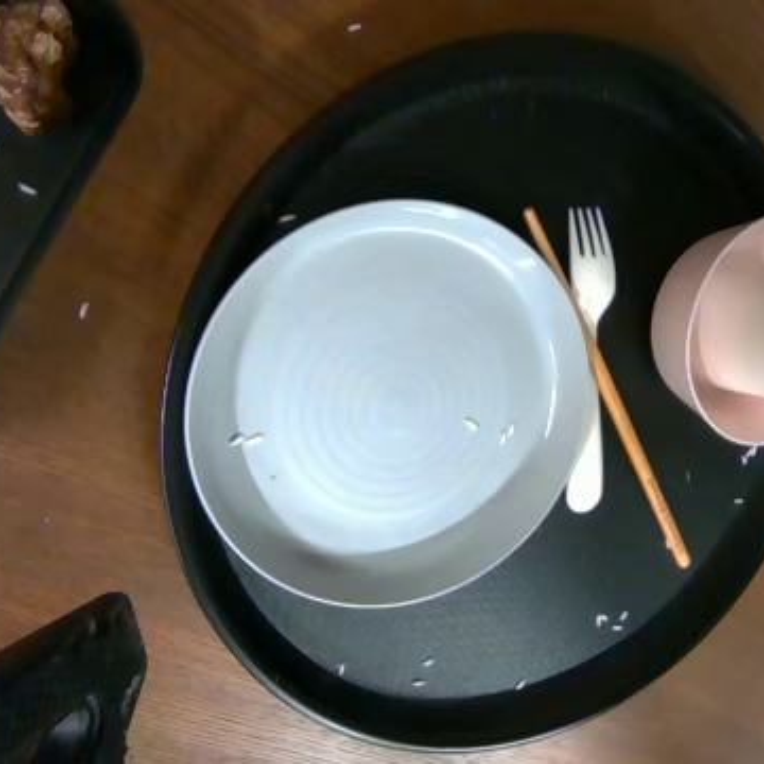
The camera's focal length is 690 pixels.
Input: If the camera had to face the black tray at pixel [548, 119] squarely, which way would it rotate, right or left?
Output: right
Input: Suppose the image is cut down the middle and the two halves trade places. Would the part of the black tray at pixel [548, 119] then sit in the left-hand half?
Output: yes
